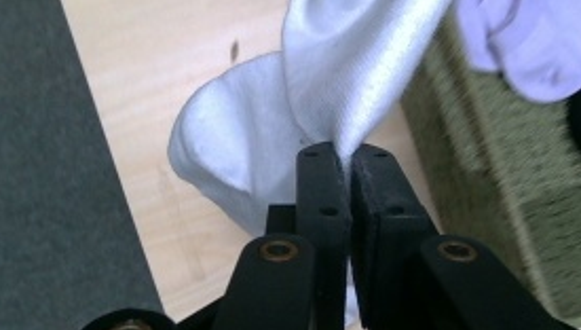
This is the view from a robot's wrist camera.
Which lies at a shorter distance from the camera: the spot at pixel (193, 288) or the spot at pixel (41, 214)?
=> the spot at pixel (193, 288)
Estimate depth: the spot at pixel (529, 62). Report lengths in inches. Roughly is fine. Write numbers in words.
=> thirteen inches
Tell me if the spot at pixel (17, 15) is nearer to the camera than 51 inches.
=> yes
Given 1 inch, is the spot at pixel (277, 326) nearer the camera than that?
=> no
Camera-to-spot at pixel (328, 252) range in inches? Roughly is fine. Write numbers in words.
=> three inches
